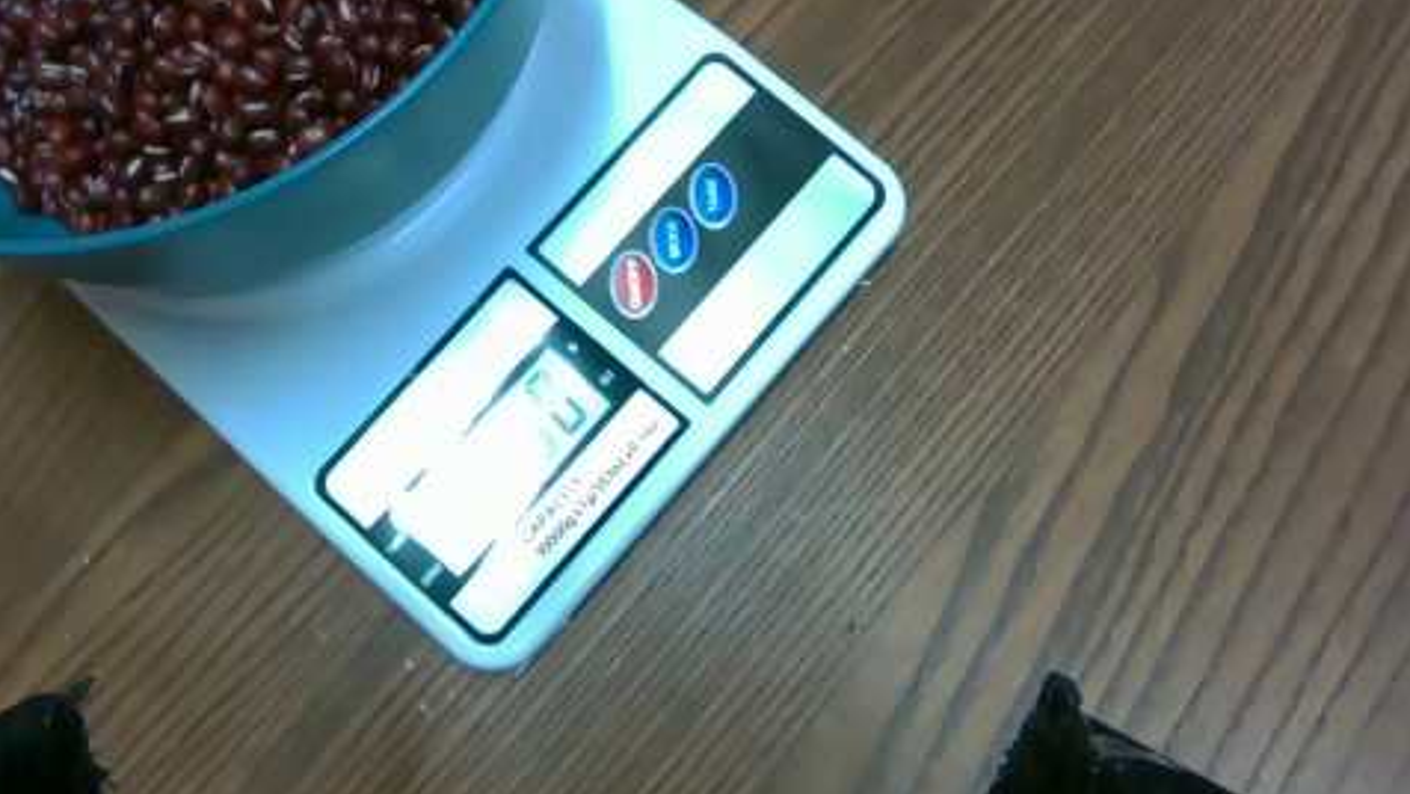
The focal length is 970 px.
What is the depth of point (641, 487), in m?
0.217
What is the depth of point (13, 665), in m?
0.236
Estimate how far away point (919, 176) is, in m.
0.243
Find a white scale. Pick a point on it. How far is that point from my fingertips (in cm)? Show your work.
Where the fingertips would meet: at (557, 752), depth ~ 9.5 cm
White scale: at (481, 389), depth ~ 22.1 cm
Ahead = object depth - fingertip depth = 22.1 - 9.5 = 12.6 cm
Right of the fingertips ~ -1.9 cm
Down from the fingertips ~ -3.9 cm
Straight-line distance = sqrt(ahead**2 + right**2 + down**2) = sqrt(12.6**2 + (-1.9)**2 + (-3.9)**2) = 13.3 cm
